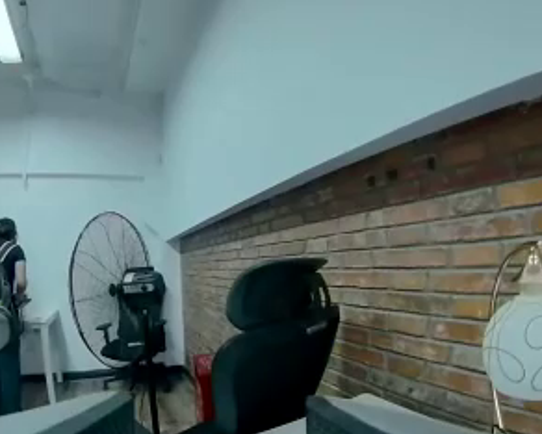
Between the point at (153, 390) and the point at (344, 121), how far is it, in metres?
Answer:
Somewhere around 1.531 m.
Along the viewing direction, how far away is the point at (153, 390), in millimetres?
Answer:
The camera is 1263 mm from the point at (153, 390).
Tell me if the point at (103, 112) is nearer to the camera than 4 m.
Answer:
yes
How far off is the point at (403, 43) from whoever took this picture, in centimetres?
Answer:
It's about 60.4 cm away.
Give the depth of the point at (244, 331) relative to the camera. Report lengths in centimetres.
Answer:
Its depth is about 56.2 cm.
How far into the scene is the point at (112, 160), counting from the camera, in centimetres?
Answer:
It's 266.8 cm away.
